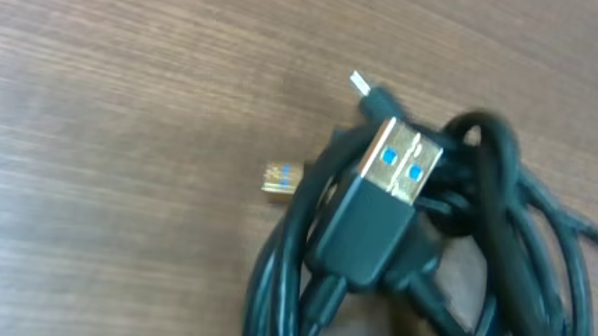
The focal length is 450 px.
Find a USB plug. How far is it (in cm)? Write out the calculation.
Location: (368, 215)
Edge pixels: (333, 273), (416, 133)
Apparent size = sqrt((416 - 333)^2 + (273 - 133)^2) = 163 px
Real size: about 4.3 cm
Distance = focal length * real size / apparent size = 450 * 4.3 / 163 = 11.9 cm
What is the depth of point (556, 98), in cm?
22.9
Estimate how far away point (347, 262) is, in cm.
11.1
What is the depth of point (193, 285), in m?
0.144
